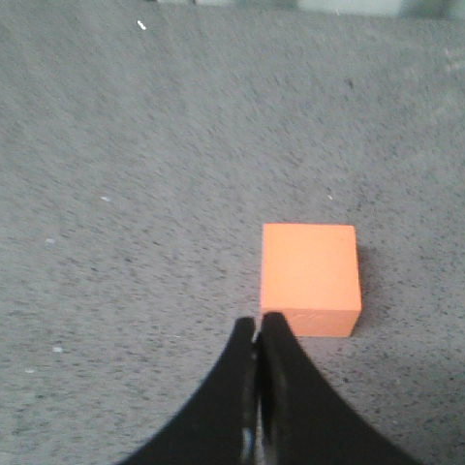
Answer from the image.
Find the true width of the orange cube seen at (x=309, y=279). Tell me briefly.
Approximately 6.2 cm.

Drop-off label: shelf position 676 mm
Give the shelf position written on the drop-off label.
676 mm

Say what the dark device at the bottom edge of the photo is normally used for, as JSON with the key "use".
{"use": "gripping and picking up objects"}

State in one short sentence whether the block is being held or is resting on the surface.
The block is resting on the surface.

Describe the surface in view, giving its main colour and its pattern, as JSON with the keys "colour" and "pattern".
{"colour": "grey", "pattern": "speckled"}

